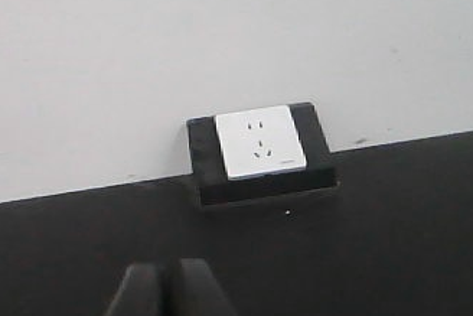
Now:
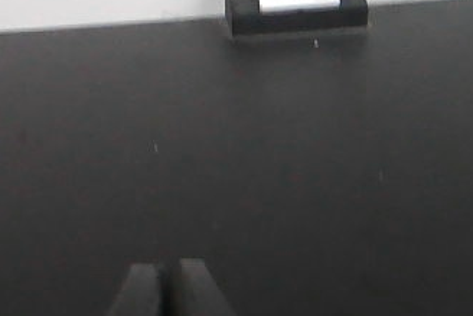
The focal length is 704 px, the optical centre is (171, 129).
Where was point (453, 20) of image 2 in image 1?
[422, 175]
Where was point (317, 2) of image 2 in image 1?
[284, 166]
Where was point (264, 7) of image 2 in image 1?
[231, 175]
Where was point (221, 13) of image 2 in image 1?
[188, 174]
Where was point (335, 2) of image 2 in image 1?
[301, 164]
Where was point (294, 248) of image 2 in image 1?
out of view
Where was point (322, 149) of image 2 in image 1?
out of view
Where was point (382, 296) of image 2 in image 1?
out of view
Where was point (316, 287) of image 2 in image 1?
out of view
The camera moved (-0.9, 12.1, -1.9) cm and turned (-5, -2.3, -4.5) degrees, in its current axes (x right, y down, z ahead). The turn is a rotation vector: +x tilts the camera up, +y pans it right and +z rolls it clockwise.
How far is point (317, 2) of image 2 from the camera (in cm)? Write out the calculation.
Same point in image 1: (284, 166)
Lens distortion: small
Without the rotation = (284, 166) rotated by (5, 2.3, 4.5) degrees = (312, 115)
Parallax in y = 115 − 2 = 113 px
Pixels from centre = 115 − 129 = -14 px
Depth = (focal length × move down − pixels from centre × move ahead) / parallax = (704 × 12.1 − (-14) × (-1.9)) / 113 = (8518.4 − 26.6) / 113 = 8491.8 / 113 = 75.1 cm
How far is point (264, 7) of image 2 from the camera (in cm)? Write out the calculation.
Same point in image 1: (231, 175)
Lens distortion: small
Without the rotation = (231, 175) rotated by (5, 2.3, 4.5) degrees = (258, 119)
Parallax in y = 119 − 7 = 112 px
Pixels from centre = 119 − 129 = -10 px
Depth = (focal length × move down − pixels from centre × move ahead) / parallax = (704 × 12.1 − (-10) × (-1.9)) / 112 = (8518.4 − 19) / 112 = 8499.4 / 112 = 75.9 cm
